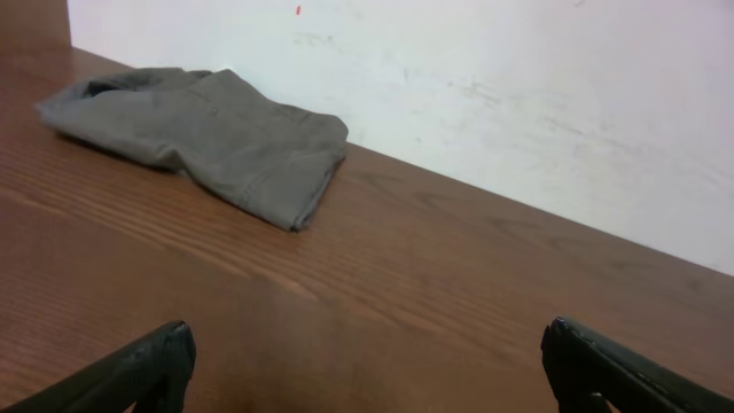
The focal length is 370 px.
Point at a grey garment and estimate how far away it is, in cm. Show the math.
Pixel: (189, 122)
Edges: (96, 79), (328, 181)
Span in pixels = sqrt((328 - 96)**2 + (181 - 79)**2) = 253 px
True span ~ 30.8 cm
Depth = focal length * true span / span in pixels = 370 * 30.8 / 253 = 45.0 cm
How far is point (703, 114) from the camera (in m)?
0.517
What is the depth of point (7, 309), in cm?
23.4
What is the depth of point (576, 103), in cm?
53.3
